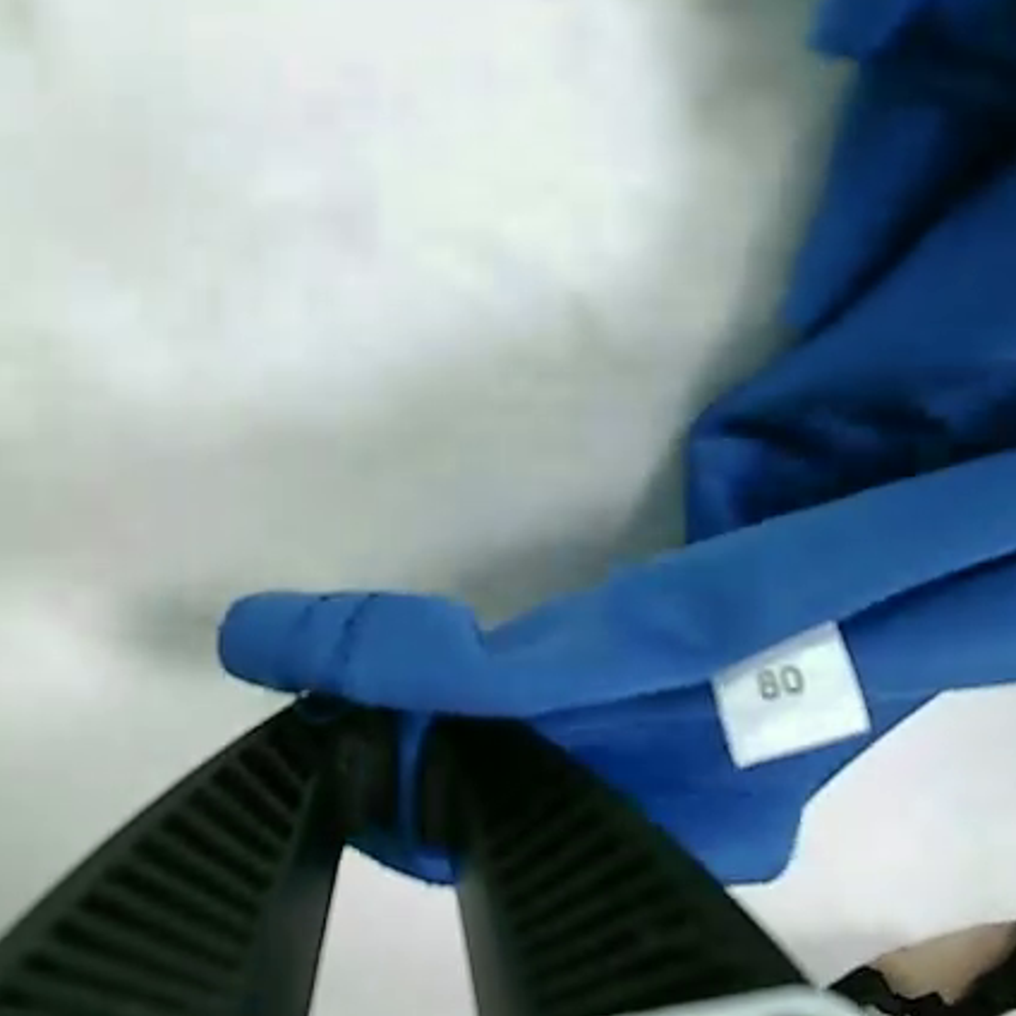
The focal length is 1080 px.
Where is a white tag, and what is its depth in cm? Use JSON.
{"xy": [794, 698], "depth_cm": 12.8}
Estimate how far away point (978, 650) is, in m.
0.13
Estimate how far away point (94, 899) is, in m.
0.09
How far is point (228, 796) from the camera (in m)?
0.11
